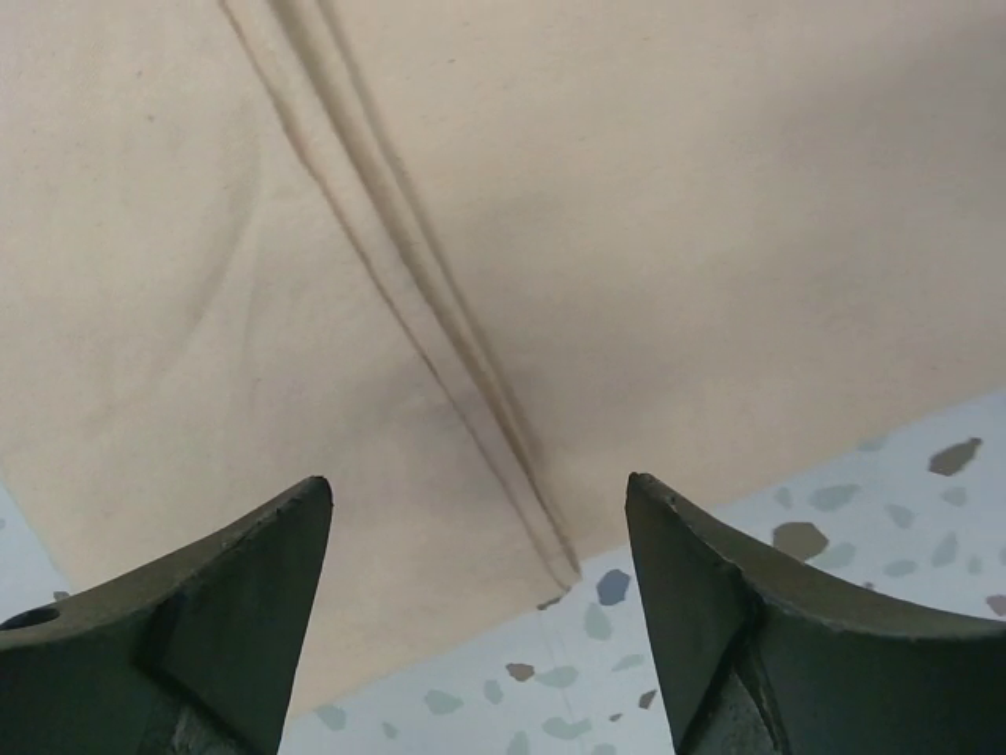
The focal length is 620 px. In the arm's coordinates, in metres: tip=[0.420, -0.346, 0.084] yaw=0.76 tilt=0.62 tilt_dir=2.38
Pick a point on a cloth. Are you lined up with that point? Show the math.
Cloth: pixel (678, 236)
Spot straight below the gripper: (492, 410)
Gap right in the image ≈ 0.060 m
Gap up in the image ≈ 0.059 m
Image right, in the arm's axes = (cos(yaw), sin(yaw)) = (cos(0.76), sin(0.76)) = (0.725, 0.689)
Image up, in the arm's axes = (-sin(yaw), cos(yaw)) = (-0.689, 0.725)
Move = gap right × image right + gap up × image up = 0.060 × (0.725, 0.689) + 0.059 × (-0.689, 0.725) = (0.003, 0.084) m
Goal = tip + move = (0.420, -0.346) + (0.003, 0.084) = (0.423, -0.262) m
Length of the move = √(0.003² + 0.084²) = 0.084 m
Lined up (within 0.02 m)? 0.084 ≥ 0.02, so no
